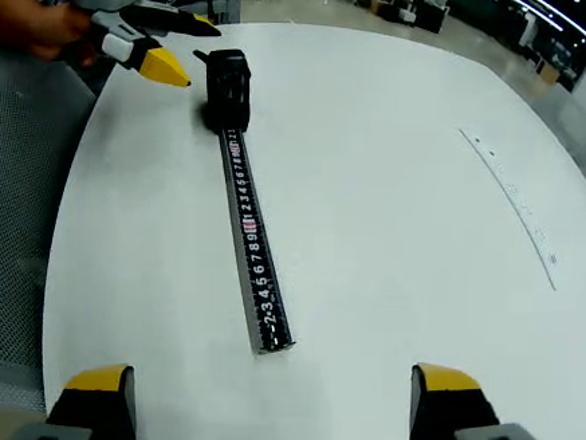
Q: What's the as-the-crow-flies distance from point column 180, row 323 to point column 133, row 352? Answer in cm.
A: 4.5 centimeters.
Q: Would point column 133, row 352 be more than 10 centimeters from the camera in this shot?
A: Yep.
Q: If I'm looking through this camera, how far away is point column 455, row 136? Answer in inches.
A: 15.5 inches.
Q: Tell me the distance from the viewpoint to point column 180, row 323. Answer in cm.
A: 19.0 centimeters.
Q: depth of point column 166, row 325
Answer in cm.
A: 18.7 centimeters.
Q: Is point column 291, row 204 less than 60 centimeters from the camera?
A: Yep.
